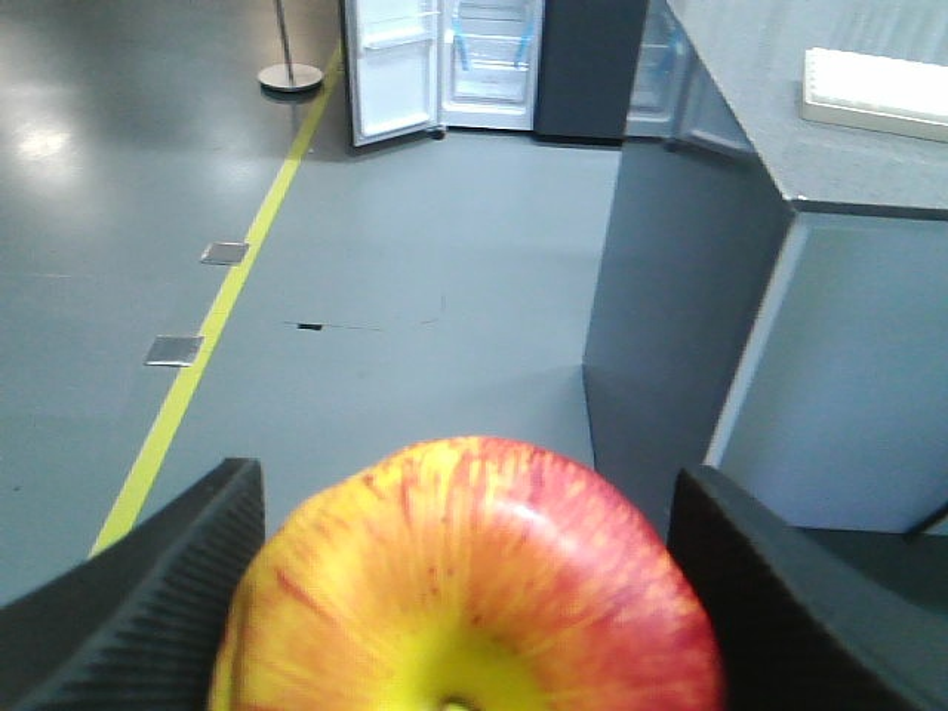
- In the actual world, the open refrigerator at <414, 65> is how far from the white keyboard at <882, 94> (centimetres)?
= 207.4
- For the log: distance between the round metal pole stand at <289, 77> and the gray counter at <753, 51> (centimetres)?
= 261.2
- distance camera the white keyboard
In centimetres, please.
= 83.8
